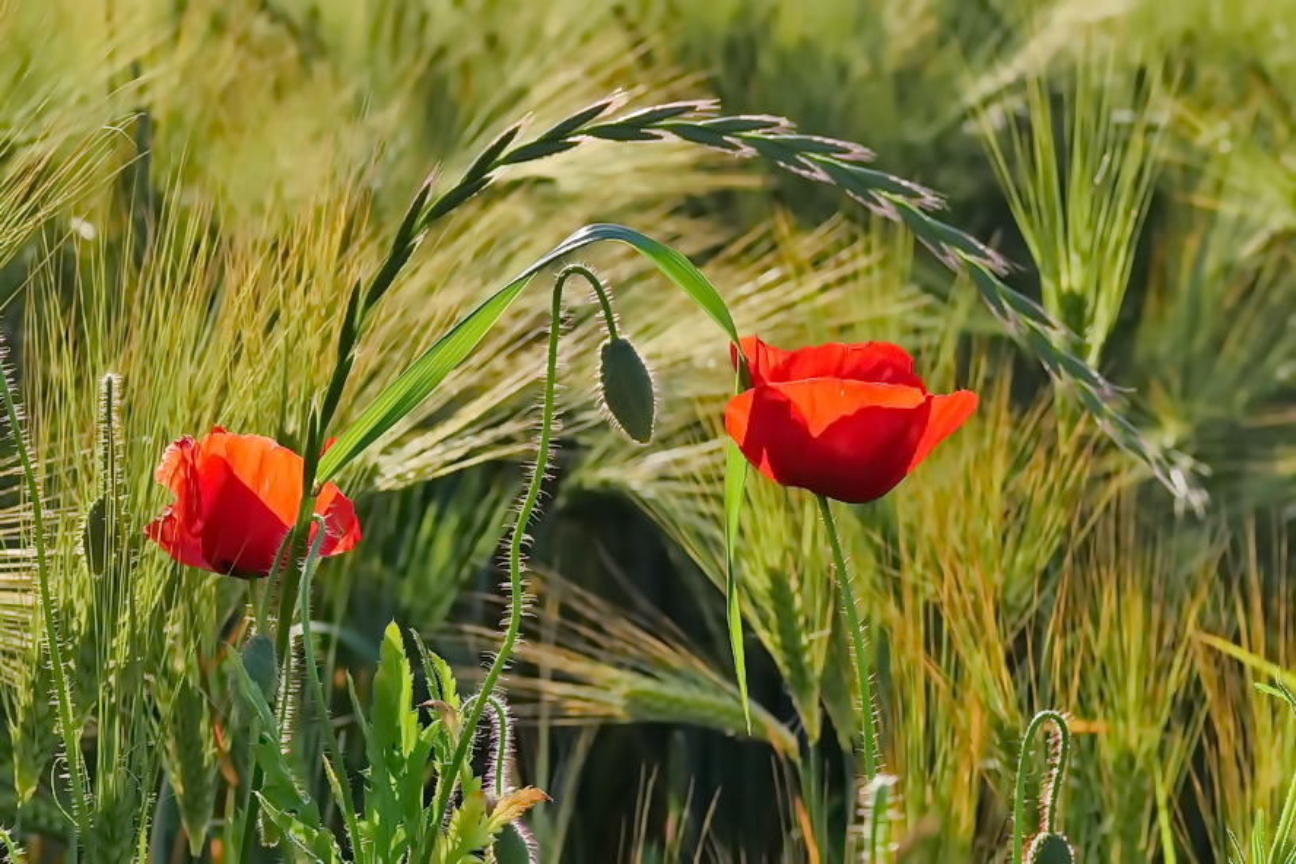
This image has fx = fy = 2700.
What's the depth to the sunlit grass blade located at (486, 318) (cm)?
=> 54.2
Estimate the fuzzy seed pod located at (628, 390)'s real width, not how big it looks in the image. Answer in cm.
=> 1.1
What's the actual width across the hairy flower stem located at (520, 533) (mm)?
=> 3
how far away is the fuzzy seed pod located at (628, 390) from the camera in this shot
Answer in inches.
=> 22.8
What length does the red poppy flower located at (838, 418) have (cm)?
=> 5.5
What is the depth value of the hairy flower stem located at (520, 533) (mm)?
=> 559
